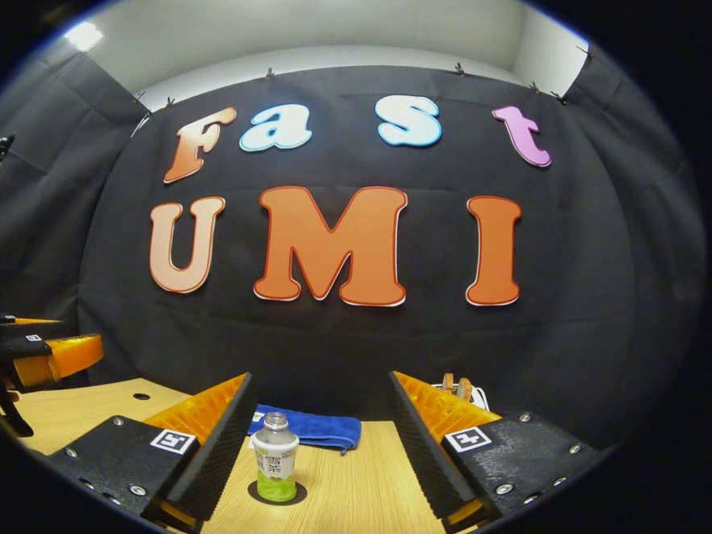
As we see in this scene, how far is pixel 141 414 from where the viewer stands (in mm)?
335

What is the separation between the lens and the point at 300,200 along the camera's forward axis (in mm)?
551

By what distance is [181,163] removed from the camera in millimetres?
623

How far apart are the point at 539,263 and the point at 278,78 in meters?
1.046

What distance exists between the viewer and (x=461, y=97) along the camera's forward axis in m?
0.595

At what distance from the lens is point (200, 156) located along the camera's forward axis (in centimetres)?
62.0

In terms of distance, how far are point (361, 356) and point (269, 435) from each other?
0.342 meters

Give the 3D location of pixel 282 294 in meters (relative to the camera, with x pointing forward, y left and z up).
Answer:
(0.529, 0.155, -0.067)

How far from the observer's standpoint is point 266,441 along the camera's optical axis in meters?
0.176

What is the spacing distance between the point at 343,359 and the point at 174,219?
2.026 ft

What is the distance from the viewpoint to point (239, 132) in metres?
0.622

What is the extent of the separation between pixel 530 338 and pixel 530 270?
181 millimetres

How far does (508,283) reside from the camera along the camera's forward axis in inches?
19.88

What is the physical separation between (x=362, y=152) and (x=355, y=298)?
1.276 feet

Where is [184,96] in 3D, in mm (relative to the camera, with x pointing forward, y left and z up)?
(762, 771, 938)

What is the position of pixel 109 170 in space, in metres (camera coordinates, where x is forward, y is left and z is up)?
(0.656, 1.050, 0.487)

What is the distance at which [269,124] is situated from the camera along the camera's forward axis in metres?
0.617

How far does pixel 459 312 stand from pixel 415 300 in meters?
0.102
